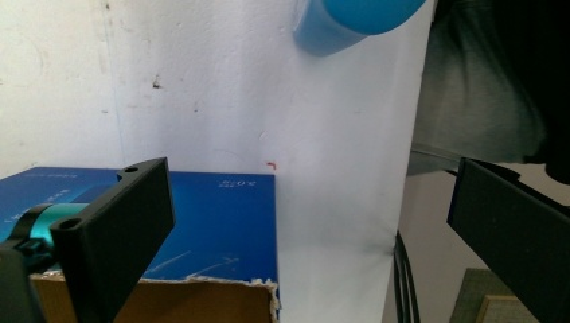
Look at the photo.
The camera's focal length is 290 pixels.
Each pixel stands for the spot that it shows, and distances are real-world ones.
pixel [67, 67] ↔ pixel [192, 26] distance: 12.4 centimetres
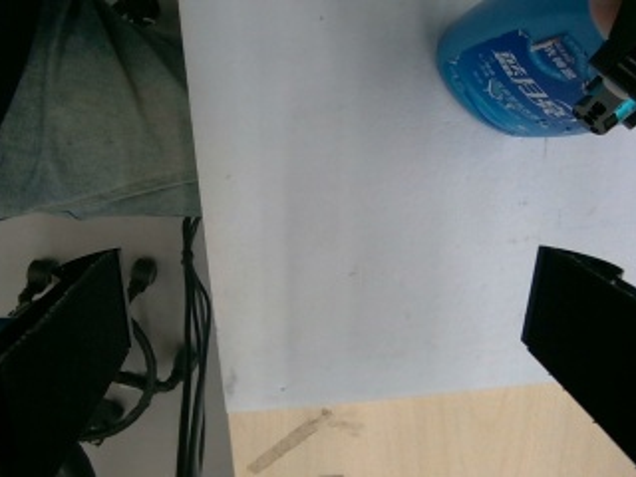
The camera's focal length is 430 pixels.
pixel [358, 237] ↔ pixel [541, 289] distance: 20.8 centimetres
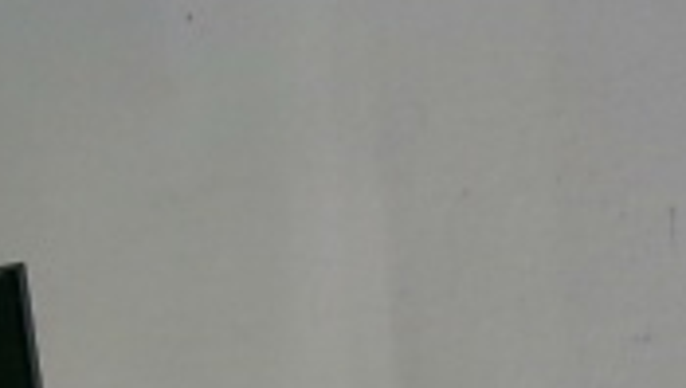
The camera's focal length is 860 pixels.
pixel [393, 354] ↔ pixel [652, 335] distance: 8.9 centimetres
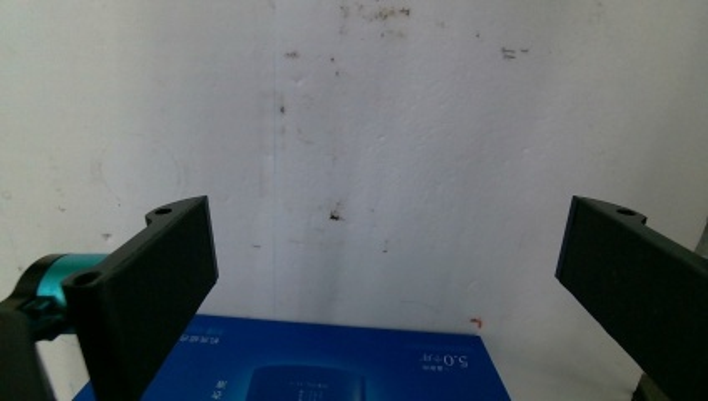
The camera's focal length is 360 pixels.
pixel [146, 114] ↔ pixel [493, 186] distance: 22.3 centimetres
